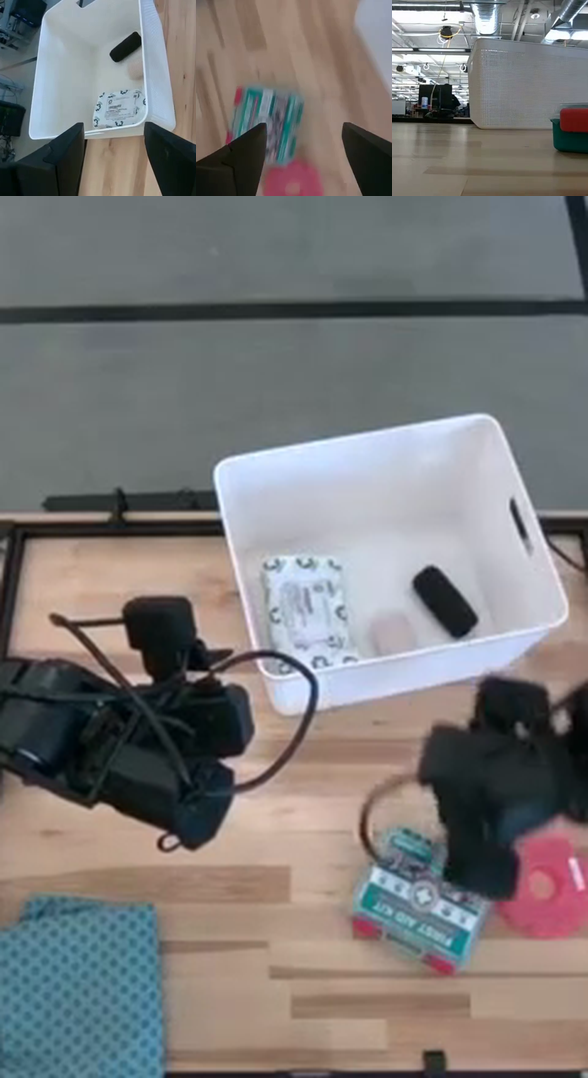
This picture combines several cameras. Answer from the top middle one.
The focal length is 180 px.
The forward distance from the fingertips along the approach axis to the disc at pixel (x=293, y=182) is 19.9 centimeters.
